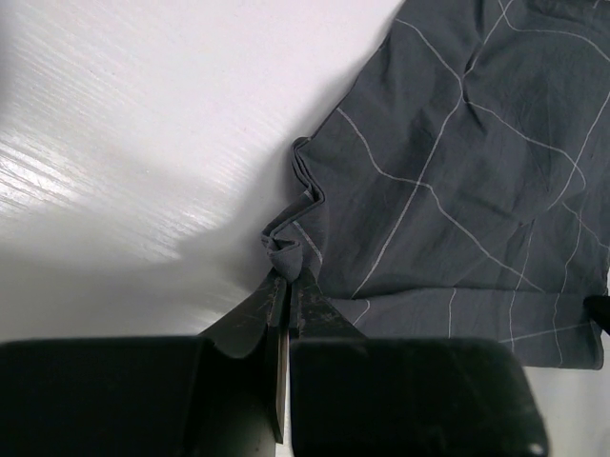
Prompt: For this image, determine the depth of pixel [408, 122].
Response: 23 cm

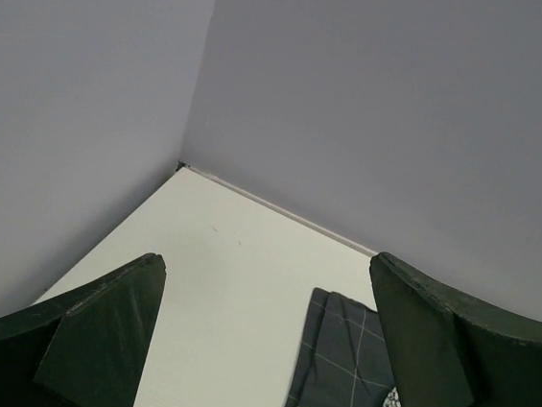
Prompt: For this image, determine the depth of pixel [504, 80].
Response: 57 cm

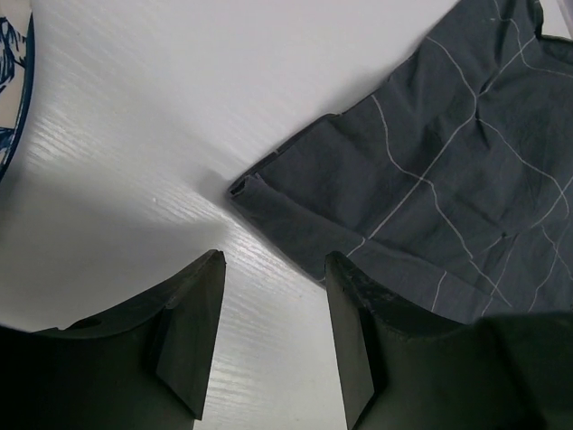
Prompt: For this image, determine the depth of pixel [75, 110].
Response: 14 cm

